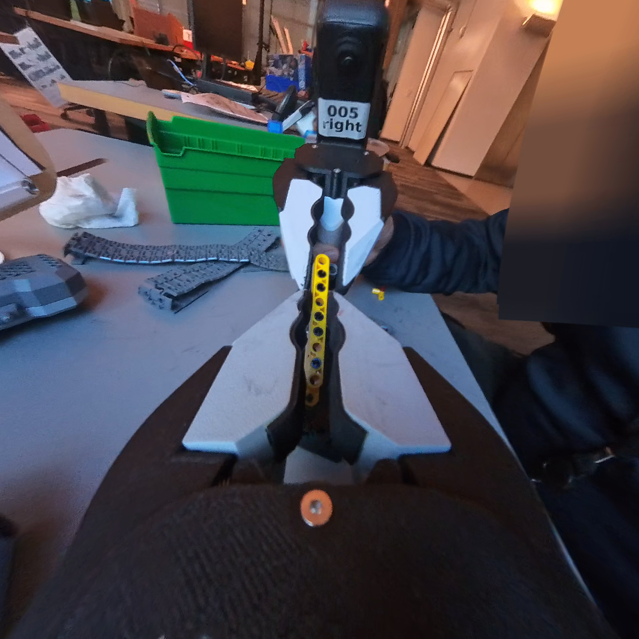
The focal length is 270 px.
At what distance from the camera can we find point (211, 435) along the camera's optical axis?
0.217 feet

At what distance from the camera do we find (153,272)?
0.981 feet

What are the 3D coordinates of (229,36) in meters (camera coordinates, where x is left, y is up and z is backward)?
(0.383, 1.200, -1.142)

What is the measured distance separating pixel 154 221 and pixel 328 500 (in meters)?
0.444

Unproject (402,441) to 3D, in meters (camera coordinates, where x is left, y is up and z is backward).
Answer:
(-0.020, -0.029, -0.065)

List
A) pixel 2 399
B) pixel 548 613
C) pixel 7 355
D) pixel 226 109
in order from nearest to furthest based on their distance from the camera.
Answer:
pixel 548 613 → pixel 2 399 → pixel 7 355 → pixel 226 109

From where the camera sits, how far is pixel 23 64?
2.127m

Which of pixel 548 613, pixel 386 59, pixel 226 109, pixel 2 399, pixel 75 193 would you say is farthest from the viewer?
pixel 386 59

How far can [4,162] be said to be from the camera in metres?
0.230

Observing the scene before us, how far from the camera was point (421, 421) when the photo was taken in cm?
7.0

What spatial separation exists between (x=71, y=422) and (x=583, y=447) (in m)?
0.408

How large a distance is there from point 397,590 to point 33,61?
12.296 ft

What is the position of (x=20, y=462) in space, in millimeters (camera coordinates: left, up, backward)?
(168, -80, -152)

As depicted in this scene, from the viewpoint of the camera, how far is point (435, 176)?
4905mm

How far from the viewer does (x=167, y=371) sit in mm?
213

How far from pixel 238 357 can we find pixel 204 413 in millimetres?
22

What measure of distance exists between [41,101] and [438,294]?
14.457ft

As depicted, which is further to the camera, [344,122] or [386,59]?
[386,59]

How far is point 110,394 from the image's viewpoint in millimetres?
190

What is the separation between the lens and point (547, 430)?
0.920 feet

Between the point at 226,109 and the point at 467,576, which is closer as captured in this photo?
the point at 467,576

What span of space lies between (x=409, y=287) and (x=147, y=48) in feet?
12.691

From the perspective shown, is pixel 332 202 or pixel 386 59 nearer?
pixel 332 202
